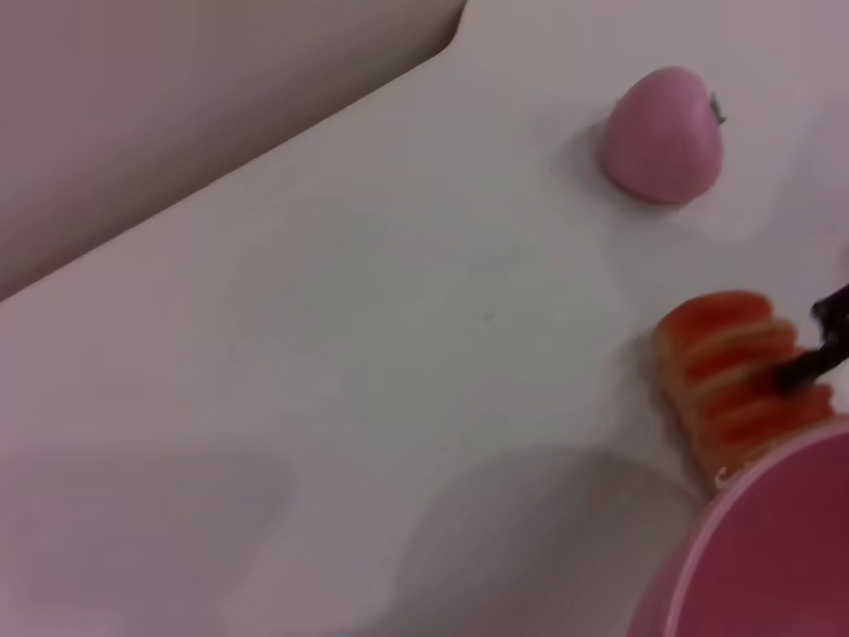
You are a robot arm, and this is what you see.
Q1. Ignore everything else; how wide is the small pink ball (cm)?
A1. ~6.1 cm

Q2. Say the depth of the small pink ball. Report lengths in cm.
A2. ~39.1 cm

